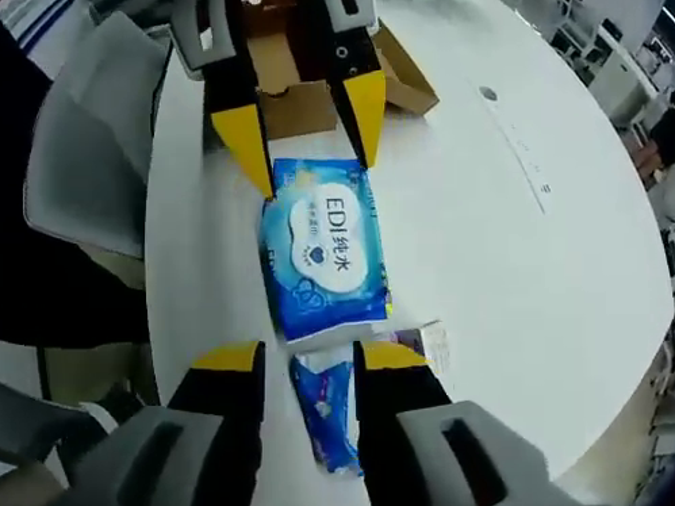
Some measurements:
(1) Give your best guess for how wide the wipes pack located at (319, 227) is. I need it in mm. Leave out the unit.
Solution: 112
